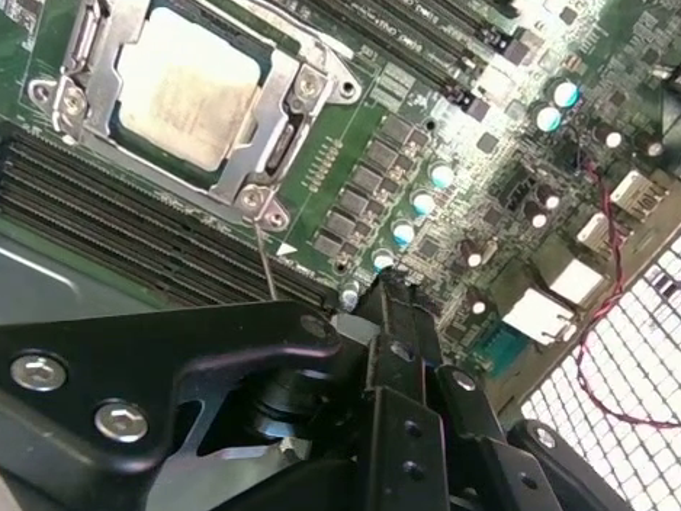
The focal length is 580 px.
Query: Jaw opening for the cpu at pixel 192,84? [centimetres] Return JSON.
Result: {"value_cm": 4.4}
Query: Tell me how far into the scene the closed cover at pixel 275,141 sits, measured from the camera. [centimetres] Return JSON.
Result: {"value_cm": 20.6}
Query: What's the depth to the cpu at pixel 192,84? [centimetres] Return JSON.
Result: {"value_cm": 19.4}
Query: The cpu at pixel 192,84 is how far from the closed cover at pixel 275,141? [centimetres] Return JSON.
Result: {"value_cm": 3.3}
